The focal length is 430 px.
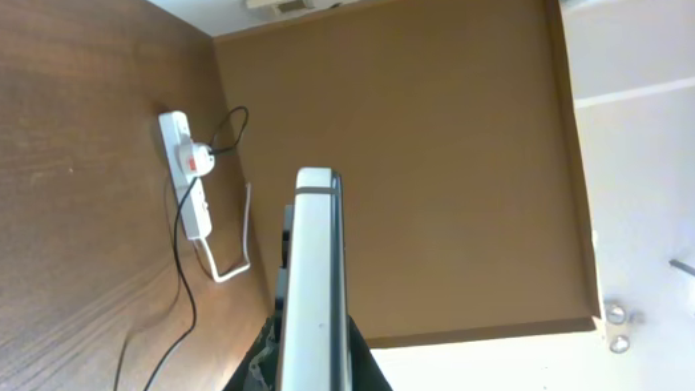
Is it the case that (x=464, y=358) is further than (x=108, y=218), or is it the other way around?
(x=464, y=358)

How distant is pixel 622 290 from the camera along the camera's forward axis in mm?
2621

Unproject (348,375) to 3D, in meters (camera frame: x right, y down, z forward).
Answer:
(0.000, 0.028, 0.067)

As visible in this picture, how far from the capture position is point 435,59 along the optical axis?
0.992 meters

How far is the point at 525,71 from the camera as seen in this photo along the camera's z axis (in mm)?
991

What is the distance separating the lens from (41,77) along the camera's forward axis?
1.310ft

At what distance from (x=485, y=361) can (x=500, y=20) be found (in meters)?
2.289

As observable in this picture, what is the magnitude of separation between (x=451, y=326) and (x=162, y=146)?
799 mm

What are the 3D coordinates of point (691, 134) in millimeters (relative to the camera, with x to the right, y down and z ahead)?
(1860, -330, 2441)

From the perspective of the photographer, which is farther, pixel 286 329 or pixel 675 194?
pixel 675 194

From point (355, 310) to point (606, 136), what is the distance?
6.734 ft

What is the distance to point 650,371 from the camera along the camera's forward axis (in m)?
2.689

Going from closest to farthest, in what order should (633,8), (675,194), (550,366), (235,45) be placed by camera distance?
(235,45) < (633,8) < (675,194) < (550,366)

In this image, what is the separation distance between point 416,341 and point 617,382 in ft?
7.527

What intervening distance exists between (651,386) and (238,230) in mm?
2891

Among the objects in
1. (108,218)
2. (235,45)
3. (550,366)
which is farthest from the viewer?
(550,366)

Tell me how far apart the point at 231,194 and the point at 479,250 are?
59.2 cm

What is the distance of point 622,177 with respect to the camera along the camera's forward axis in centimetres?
250.4

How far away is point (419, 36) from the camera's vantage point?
0.985 metres

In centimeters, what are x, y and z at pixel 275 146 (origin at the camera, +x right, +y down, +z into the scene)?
(-17.7, -11.9, 104.1)

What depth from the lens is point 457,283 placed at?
3.498ft

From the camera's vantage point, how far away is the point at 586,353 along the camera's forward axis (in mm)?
2685

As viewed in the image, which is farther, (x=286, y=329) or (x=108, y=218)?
(x=108, y=218)
